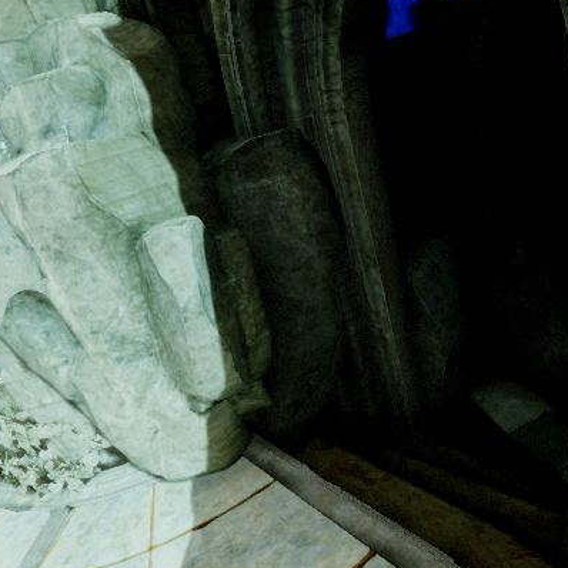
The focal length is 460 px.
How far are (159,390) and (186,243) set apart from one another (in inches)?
68.3

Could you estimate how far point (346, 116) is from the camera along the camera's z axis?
4434 mm

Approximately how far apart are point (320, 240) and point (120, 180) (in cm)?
205

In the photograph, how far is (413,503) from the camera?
4.22 metres

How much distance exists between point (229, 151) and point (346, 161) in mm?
1176

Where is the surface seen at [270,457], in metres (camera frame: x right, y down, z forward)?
(-0.15, 2.02, 5.20)

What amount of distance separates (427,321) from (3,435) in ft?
16.9

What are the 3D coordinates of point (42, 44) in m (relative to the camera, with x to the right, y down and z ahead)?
(-2.20, -2.16, 4.38)

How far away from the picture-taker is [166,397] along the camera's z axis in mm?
4813

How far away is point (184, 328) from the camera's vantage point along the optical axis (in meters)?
4.10

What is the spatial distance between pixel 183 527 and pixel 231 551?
0.72m

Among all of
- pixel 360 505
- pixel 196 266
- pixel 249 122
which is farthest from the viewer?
pixel 249 122

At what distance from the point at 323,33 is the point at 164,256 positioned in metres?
2.38

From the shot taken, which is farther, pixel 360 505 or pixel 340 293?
pixel 340 293

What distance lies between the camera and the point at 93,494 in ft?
17.9

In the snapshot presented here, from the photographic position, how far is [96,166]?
393 cm

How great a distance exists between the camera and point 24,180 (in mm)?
3874

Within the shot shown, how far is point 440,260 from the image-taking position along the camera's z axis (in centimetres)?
526

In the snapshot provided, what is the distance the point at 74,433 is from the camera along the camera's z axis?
545cm

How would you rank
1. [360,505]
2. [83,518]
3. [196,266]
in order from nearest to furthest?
[196,266] < [360,505] < [83,518]

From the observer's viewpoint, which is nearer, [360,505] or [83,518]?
[360,505]

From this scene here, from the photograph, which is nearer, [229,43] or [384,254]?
[229,43]

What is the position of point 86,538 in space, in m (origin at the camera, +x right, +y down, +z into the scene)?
(-2.15, 2.79, 4.91)
